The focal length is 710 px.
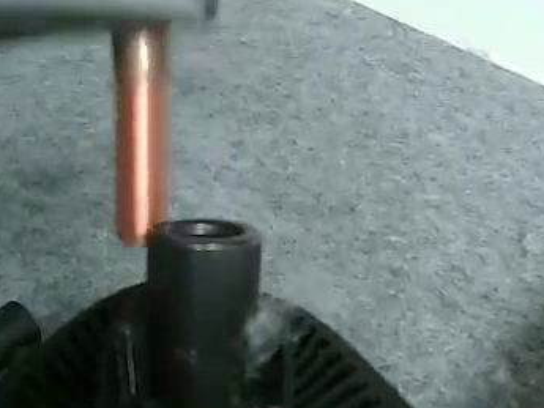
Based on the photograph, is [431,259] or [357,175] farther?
[357,175]

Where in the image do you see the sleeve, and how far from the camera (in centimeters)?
(202, 274), 10.8 centimeters

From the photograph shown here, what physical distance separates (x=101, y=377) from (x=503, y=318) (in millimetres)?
231

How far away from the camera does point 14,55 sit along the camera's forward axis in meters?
0.383

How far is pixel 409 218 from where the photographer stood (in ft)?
1.104

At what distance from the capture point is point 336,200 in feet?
1.102

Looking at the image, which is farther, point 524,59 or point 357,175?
point 524,59

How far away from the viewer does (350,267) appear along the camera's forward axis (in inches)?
11.96

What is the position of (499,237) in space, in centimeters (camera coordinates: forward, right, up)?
(33.8, 10.6, -1.5)

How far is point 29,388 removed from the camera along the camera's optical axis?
3.74 inches

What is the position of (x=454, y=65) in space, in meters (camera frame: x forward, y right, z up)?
(0.468, 0.120, 0.091)

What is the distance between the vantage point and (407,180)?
0.359m

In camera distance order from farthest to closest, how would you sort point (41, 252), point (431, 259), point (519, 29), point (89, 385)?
1. point (519, 29)
2. point (431, 259)
3. point (41, 252)
4. point (89, 385)

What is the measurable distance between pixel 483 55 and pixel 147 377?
16.79 inches

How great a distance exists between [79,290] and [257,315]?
168mm

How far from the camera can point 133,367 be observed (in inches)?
4.36

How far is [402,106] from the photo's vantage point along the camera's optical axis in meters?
0.416

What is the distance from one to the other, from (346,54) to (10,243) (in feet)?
0.841
